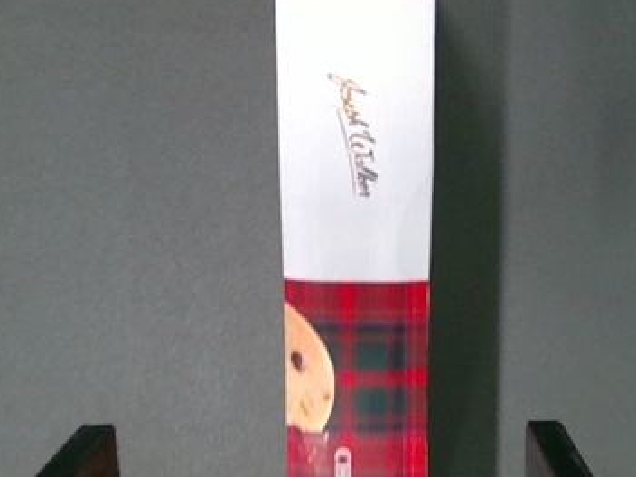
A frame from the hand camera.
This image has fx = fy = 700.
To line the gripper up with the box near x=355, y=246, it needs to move 0.01 m right.
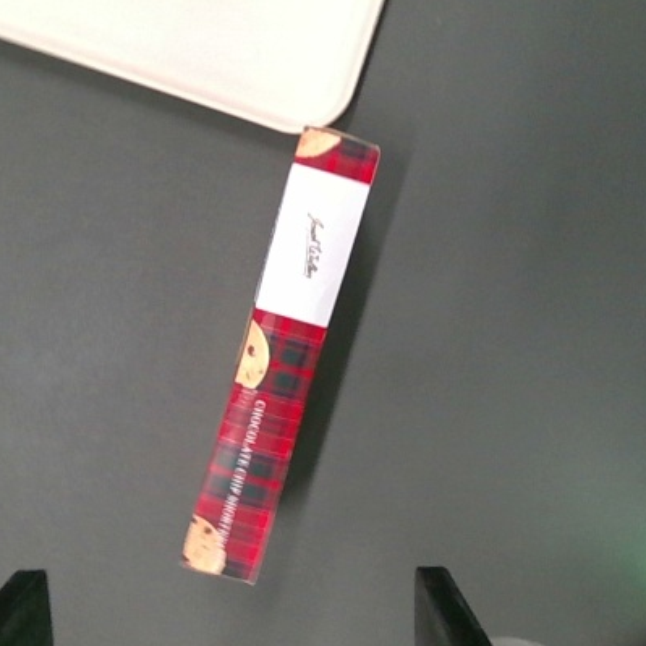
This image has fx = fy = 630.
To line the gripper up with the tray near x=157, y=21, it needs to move 0.05 m left.
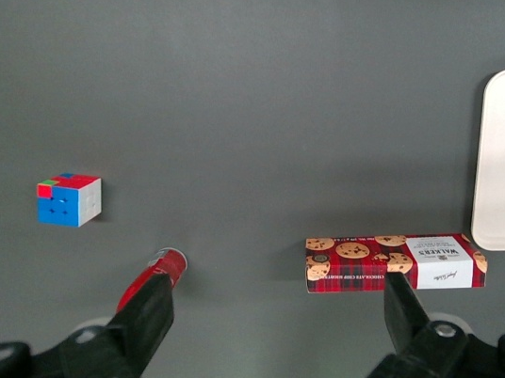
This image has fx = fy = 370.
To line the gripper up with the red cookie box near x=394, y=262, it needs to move 0.13 m right.
